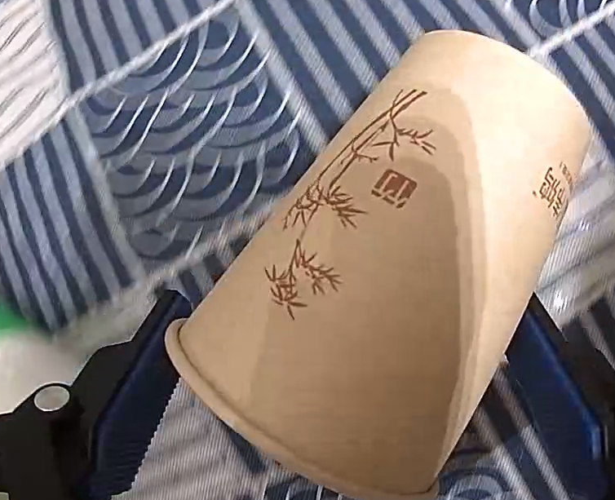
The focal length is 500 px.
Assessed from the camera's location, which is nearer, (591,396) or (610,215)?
(591,396)

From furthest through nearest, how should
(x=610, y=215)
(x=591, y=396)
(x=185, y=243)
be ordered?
1. (x=185, y=243)
2. (x=610, y=215)
3. (x=591, y=396)

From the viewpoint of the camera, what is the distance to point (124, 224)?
163mm

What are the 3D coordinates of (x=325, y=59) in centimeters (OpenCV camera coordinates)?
(0.5, -6.0, 15.1)

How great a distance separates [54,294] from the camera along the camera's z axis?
168mm

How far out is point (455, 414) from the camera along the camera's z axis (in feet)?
0.276

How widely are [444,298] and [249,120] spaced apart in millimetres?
97

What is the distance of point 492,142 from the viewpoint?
0.086 m

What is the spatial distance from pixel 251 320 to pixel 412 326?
0.088 feet

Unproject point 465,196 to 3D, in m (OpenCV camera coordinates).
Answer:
(0.028, -0.009, 0.084)

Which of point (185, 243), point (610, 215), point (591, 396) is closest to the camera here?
point (591, 396)

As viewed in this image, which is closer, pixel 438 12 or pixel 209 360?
pixel 209 360

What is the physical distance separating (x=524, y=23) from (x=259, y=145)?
95 millimetres

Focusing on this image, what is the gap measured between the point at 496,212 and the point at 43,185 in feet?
0.520

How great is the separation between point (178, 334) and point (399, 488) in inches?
1.88

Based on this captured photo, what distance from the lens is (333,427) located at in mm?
77

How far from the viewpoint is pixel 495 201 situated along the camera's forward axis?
0.085 metres

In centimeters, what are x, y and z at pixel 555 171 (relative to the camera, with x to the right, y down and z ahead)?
(4.9, -1.4, 9.1)

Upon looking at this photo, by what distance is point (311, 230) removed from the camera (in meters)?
0.088

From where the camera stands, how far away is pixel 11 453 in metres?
0.065

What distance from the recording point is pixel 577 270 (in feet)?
0.443

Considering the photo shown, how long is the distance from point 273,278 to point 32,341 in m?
0.091

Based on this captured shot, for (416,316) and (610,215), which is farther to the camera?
(610,215)
